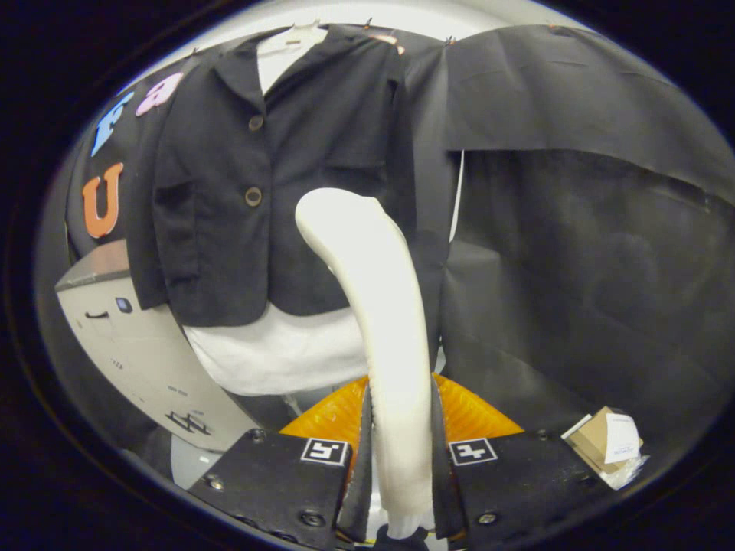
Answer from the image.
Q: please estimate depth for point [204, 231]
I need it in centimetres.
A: 28.9 centimeters
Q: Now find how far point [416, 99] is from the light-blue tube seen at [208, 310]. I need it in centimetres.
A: I don't see the light-blue tube anywhere in the frame.
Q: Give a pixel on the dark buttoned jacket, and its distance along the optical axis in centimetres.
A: [276, 176], 30.3 centimeters
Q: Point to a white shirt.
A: [276, 352]
